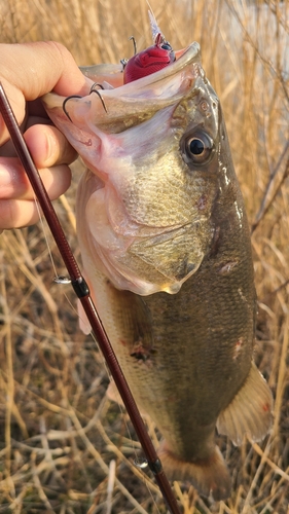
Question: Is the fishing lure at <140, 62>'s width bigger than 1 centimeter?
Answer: yep

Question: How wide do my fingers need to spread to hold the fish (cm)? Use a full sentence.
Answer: Edge to edge, the fish spans 9.8 centimeters.

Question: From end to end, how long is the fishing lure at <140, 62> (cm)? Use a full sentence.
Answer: In real life, the fishing lure at <140, 62> is about 6.7 centimeters long.

